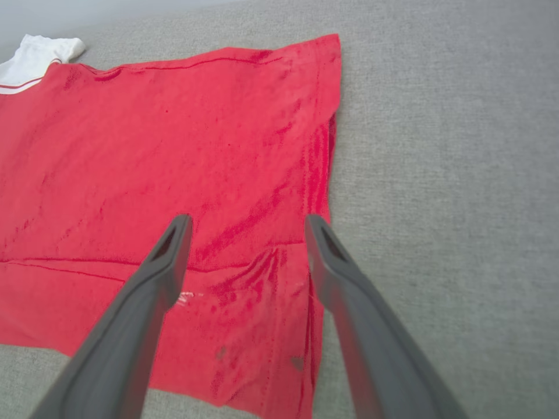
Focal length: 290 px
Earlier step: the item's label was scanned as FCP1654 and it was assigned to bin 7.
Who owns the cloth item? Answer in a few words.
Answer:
Can't tell from the photo.
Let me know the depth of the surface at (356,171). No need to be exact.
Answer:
about 7 in
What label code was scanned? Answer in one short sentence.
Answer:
The scanned label code was FCP1654.
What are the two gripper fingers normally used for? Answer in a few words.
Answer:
Grasping and holding objects.
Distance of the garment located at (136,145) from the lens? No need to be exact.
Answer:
about 9 in
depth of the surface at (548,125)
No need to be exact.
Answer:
about 7 in
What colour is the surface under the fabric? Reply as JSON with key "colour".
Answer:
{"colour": "grey"}
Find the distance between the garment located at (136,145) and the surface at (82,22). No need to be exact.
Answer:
about 18 in
